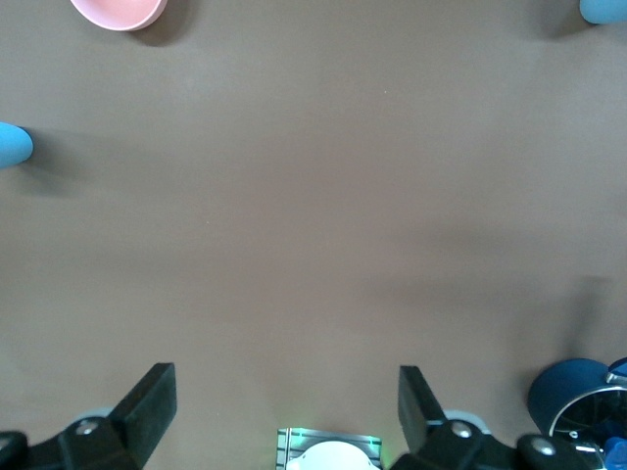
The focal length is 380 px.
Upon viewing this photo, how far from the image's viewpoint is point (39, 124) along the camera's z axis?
582 millimetres

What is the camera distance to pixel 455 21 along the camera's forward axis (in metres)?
0.51

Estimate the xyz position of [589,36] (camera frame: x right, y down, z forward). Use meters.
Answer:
(0.368, -0.269, 0.507)

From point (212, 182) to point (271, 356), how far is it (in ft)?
1.06

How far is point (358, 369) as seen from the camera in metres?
0.68

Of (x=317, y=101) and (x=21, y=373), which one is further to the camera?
(x=21, y=373)

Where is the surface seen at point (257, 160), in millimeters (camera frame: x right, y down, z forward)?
(-90, -117, 578)

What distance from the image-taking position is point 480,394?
675 mm

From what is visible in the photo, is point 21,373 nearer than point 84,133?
No

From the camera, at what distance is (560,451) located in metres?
0.09

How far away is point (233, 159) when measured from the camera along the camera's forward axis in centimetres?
58.0

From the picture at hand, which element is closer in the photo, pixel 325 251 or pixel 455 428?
pixel 455 428

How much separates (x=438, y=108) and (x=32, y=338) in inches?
31.80

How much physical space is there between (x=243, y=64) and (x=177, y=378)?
1.829 ft

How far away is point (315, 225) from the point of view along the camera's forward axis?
0.60 metres

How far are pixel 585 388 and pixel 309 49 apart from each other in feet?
2.15

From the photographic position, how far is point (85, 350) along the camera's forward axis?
0.70 meters
